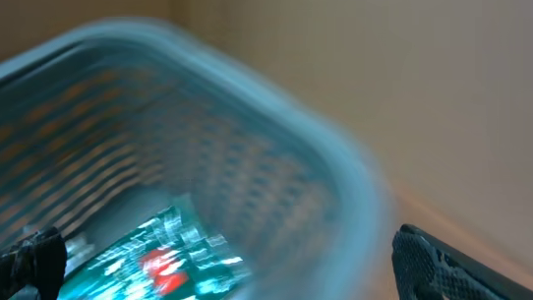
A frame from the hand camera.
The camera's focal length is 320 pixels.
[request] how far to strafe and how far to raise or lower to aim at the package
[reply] left by 77 mm, then down by 257 mm
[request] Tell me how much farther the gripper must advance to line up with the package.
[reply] 214 mm
